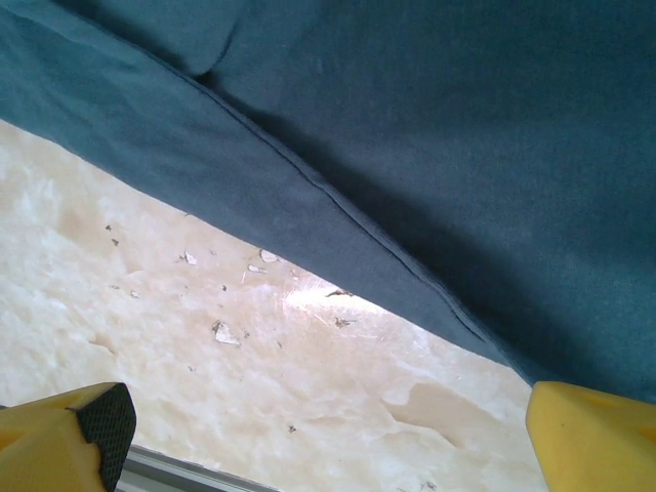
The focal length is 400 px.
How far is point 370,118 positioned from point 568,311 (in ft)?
0.30

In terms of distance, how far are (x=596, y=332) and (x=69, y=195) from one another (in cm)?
25.9

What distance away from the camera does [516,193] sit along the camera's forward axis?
12.6cm

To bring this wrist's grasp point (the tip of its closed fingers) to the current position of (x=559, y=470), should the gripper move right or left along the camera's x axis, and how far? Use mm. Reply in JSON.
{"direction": "right", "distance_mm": 47}

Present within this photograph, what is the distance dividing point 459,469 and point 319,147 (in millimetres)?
148

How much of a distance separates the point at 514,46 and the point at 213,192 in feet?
0.41

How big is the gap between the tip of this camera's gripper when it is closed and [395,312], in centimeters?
7.1

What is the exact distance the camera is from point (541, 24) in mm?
111

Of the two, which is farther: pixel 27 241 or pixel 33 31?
pixel 27 241

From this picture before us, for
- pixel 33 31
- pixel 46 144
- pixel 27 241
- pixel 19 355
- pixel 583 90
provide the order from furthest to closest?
pixel 19 355
pixel 27 241
pixel 46 144
pixel 33 31
pixel 583 90

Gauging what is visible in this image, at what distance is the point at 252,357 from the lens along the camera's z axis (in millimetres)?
205

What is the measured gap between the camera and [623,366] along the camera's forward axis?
0.420 feet

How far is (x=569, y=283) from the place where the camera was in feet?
0.42

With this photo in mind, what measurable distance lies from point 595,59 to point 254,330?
0.550 ft

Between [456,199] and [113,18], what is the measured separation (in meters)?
0.16

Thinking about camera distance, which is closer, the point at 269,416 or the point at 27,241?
the point at 269,416

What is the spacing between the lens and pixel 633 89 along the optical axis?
106 mm

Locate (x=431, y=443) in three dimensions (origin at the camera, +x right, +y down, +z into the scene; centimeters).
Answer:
(4.5, 8.4, 17.5)

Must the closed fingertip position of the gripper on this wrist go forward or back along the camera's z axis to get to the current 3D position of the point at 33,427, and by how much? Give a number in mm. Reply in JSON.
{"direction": "back", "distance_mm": 24}

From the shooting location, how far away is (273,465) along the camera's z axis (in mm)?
227

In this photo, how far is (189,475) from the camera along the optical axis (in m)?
0.27

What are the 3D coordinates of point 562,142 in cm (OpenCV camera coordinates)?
(6.9, -3.1, 11.7)

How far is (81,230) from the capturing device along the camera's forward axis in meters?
0.23

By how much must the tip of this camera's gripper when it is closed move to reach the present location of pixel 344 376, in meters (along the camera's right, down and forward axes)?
(0.007, 0.022, 0.090)

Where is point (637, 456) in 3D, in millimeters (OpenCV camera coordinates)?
(48, 32, 62)

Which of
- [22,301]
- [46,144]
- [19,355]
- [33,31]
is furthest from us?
[19,355]
